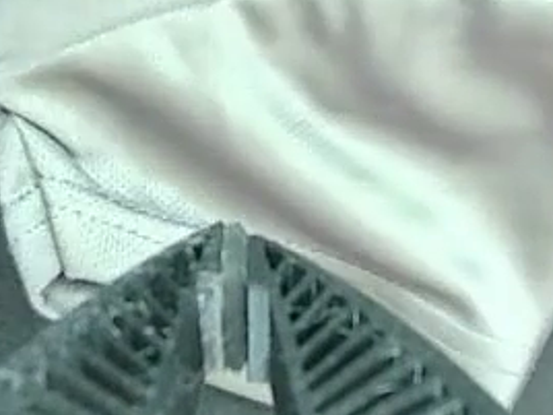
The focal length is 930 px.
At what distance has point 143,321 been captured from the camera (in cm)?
9.8

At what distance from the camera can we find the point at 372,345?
0.095 meters

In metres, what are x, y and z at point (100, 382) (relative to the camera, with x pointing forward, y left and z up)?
(0.090, 0.016, -0.016)

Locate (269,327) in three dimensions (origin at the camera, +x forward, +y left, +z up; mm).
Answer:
(104, 1, -13)

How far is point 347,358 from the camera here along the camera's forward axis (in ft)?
0.307

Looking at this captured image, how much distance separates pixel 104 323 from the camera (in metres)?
0.097

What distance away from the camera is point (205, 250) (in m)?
0.112

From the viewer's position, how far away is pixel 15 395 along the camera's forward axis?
8.6 centimetres

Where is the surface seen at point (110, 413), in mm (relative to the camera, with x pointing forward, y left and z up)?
(86, 15, -18)

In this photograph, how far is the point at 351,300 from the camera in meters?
0.102

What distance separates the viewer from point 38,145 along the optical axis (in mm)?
168

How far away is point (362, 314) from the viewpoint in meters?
0.099
